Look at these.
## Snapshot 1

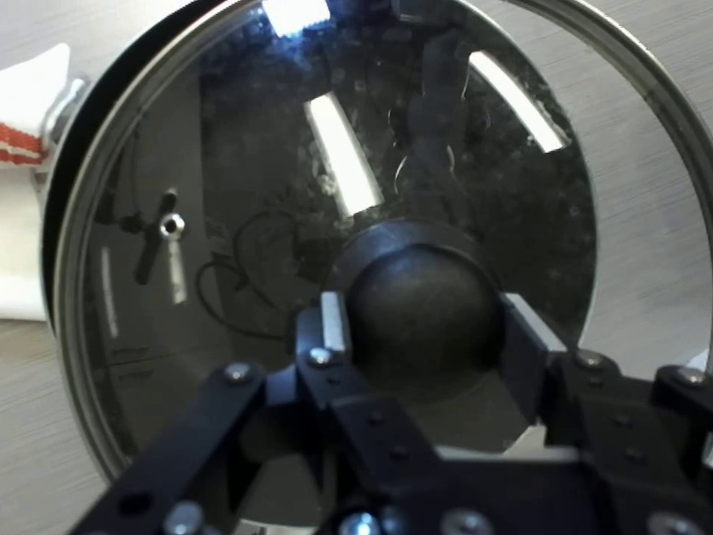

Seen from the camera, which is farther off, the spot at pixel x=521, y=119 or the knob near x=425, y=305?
The spot at pixel x=521, y=119
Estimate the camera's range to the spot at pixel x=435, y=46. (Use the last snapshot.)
18.7 cm
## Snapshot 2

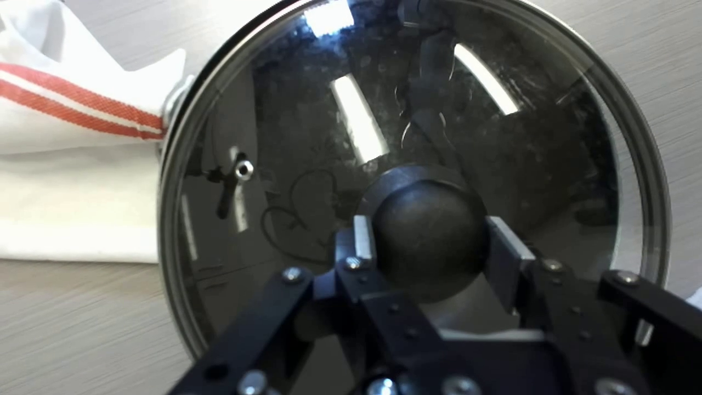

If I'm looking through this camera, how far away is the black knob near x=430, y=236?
15.0 cm
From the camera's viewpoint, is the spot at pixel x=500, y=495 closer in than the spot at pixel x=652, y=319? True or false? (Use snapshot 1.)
True
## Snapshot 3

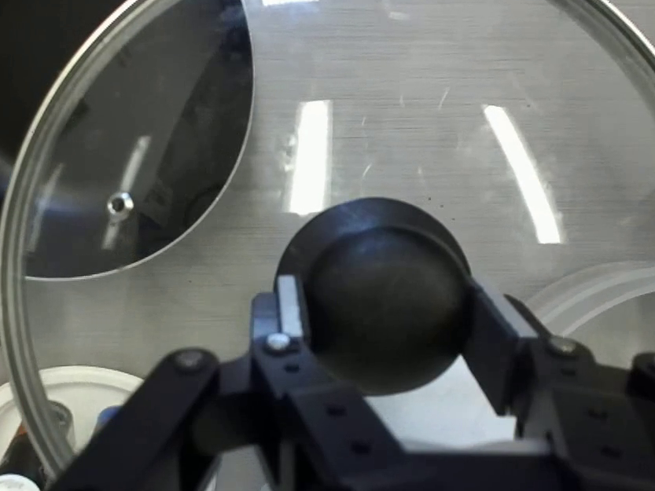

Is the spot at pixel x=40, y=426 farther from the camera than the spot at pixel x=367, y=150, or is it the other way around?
The spot at pixel x=367, y=150
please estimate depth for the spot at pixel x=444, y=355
15.5 cm
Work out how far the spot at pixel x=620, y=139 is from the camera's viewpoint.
46.5 cm
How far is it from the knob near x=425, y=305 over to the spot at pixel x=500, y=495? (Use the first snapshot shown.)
6.6 cm
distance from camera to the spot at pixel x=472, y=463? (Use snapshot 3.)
9.6 cm
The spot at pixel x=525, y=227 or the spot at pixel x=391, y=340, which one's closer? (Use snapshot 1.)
The spot at pixel x=391, y=340
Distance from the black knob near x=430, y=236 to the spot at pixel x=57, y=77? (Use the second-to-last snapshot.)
23.5 cm
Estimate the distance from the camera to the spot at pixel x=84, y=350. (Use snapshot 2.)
30.0 cm
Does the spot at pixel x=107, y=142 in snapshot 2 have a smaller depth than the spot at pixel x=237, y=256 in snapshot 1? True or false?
False
